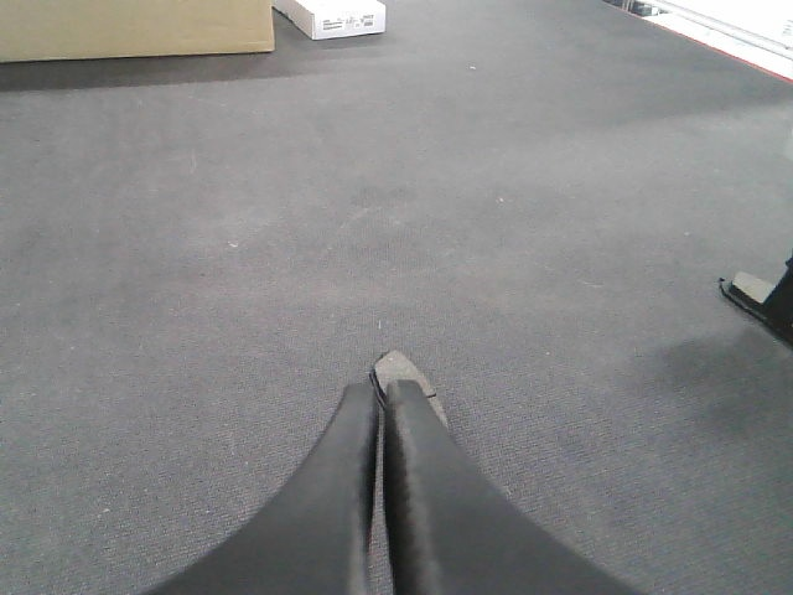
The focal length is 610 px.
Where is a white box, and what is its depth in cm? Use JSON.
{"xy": [324, 19], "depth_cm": 105.4}
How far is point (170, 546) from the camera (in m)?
0.332
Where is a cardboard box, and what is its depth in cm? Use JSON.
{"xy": [40, 30], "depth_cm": 90.1}
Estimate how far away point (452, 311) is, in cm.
49.5
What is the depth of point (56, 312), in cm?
47.8
